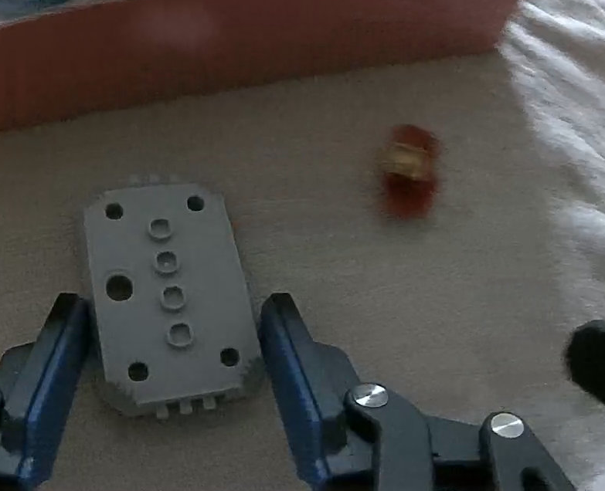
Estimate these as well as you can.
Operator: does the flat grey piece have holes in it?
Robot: yes, it does
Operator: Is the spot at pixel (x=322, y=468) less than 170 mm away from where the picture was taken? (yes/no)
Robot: yes
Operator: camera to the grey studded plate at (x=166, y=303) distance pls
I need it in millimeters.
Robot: 116
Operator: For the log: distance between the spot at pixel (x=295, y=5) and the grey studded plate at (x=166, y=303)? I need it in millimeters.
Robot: 93
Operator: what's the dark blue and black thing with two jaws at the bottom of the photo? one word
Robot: gripper
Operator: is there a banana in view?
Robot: no, there's no banana in the photo.
